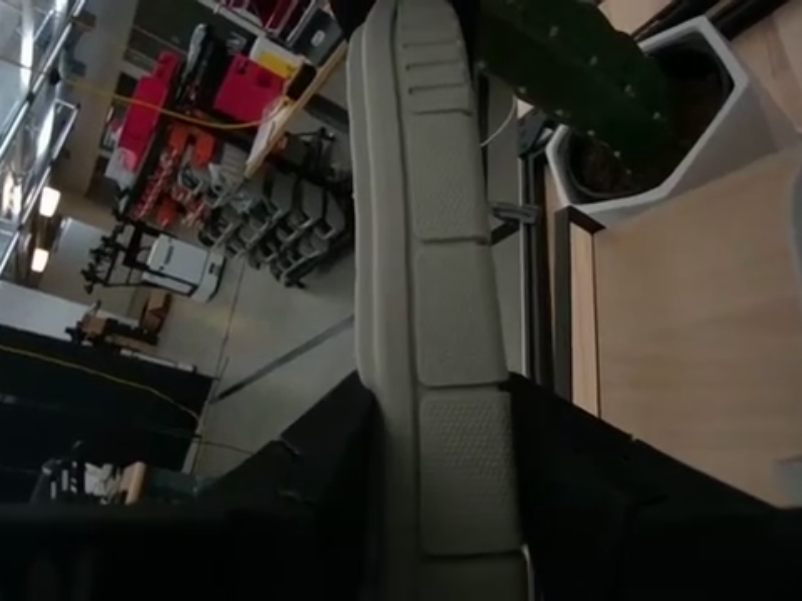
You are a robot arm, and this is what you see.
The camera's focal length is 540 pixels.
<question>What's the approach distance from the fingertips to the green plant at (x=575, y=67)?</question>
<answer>23 cm</answer>
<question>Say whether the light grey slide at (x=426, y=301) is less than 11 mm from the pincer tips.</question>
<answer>No</answer>
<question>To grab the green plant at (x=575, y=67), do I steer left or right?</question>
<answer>Right</answer>
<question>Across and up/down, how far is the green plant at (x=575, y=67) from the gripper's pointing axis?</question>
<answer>10 cm right and 8 cm up</answer>
